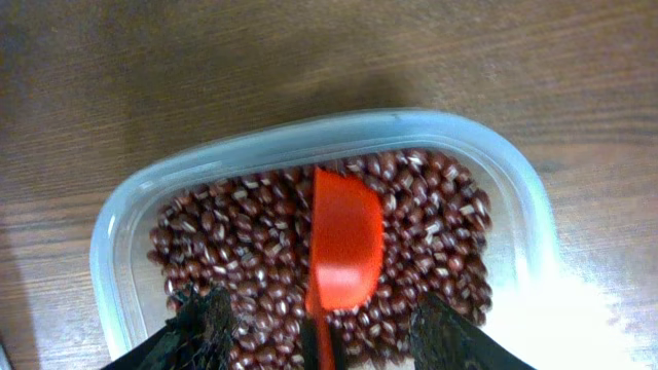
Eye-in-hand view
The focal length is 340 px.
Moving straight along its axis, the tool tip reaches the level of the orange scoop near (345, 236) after three centimetres.
